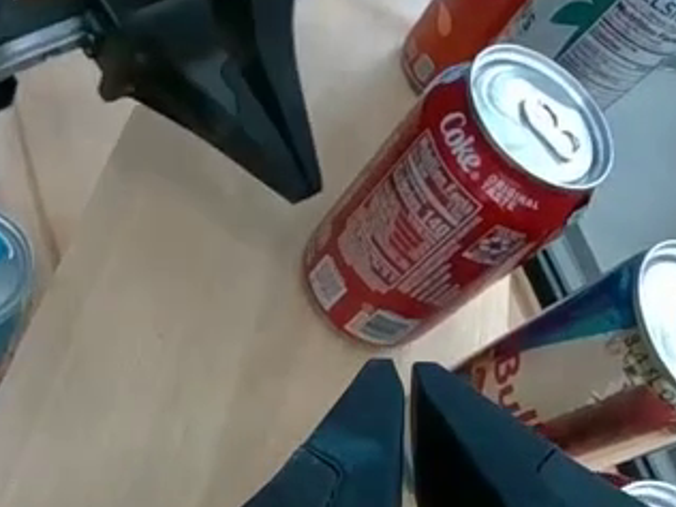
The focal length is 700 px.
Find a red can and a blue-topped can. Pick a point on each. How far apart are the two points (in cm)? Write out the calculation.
Red can: at (493, 163), depth: about 19.8 cm
Blue-topped can: at (640, 369), depth: about 17.3 cm
Gap in the image plane: about 6.4 cm
Depth gap = 19.8 - 17.3 = 2.5 cm
Distance = sqrt(gap in the image plane^2 + depth gap^2) = sqrt(6.4^2 + 2.5^2) = 6.9 cm
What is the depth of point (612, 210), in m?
2.08
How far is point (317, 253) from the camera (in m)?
0.27
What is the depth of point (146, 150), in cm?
29.1
